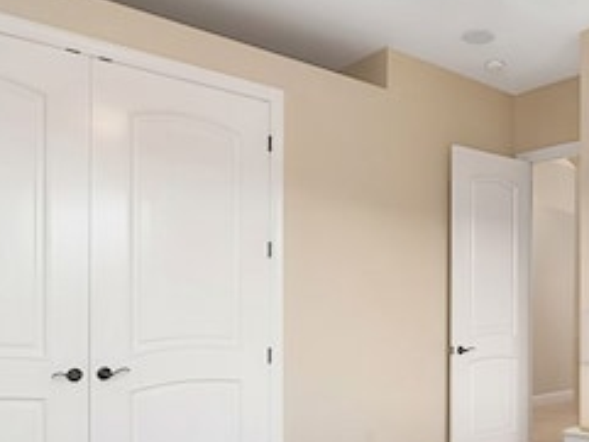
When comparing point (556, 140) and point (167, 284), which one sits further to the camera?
point (556, 140)

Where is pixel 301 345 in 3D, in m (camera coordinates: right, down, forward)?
(0.07, 0.75, 3.94)

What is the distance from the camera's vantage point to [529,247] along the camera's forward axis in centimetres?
491

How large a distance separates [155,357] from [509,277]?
266 cm

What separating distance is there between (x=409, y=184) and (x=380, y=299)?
0.81 meters

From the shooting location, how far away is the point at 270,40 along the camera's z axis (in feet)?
14.8

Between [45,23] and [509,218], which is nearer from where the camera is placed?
[45,23]

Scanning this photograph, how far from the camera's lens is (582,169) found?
3733 mm

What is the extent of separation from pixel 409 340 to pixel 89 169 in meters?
2.15

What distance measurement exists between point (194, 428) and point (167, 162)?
1374mm

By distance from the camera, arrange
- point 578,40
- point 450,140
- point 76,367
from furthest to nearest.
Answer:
point 450,140, point 578,40, point 76,367

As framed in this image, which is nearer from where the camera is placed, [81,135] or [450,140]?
[81,135]

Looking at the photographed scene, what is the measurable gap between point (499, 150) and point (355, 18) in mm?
1609

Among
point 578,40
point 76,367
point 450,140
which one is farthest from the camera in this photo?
point 450,140

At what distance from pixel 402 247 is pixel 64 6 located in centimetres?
222

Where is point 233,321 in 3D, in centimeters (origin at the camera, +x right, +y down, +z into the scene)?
(-30, 56, 374)

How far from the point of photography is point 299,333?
394 centimetres

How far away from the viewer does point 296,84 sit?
409 centimetres

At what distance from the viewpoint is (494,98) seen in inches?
196

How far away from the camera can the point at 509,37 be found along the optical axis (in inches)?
160

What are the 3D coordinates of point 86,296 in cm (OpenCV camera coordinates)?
(-90, 37, 335)

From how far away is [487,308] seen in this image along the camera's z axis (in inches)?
183

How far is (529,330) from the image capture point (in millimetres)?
4842
